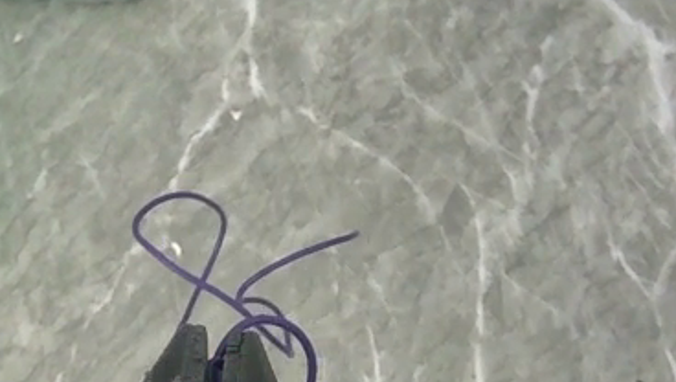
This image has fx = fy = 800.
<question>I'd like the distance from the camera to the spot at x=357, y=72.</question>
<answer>39 centimeters</answer>
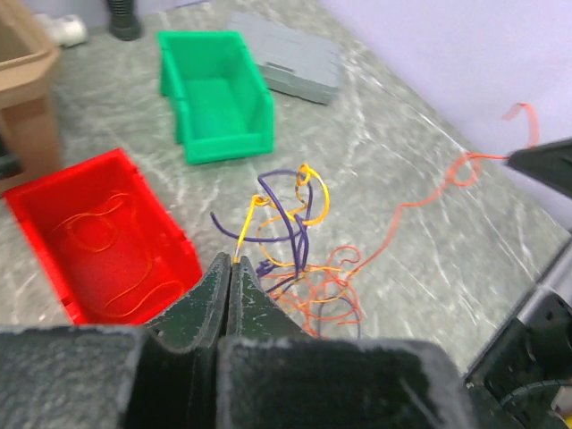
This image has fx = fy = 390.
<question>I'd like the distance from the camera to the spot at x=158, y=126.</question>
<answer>52 centimeters</answer>
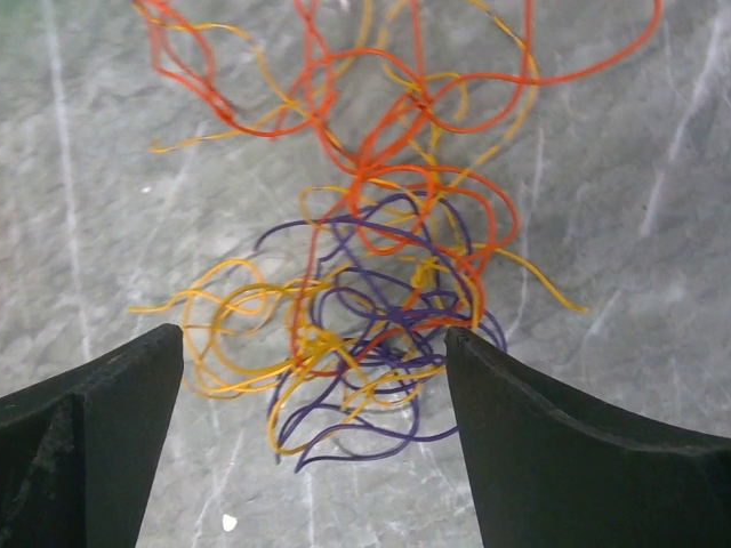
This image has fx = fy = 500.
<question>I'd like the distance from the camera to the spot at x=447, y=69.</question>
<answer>21 centimeters</answer>
